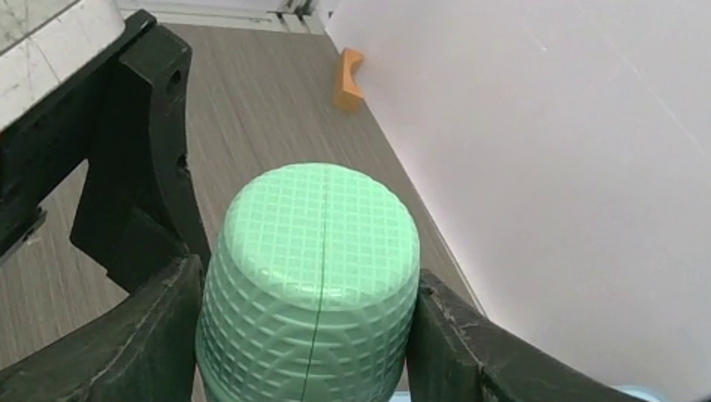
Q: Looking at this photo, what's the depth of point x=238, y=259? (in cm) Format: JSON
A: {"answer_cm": 11.0}
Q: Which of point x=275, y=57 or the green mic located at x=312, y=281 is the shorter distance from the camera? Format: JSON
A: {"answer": "green mic located at x=312, y=281"}
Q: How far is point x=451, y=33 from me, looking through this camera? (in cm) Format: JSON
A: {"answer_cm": 63.9}
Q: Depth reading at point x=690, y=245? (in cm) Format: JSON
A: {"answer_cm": 47.8}
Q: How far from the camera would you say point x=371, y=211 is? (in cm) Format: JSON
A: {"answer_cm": 12.2}
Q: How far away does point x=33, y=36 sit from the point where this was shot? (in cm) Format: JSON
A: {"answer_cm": 10.3}
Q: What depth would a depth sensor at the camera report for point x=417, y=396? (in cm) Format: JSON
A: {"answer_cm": 12.2}
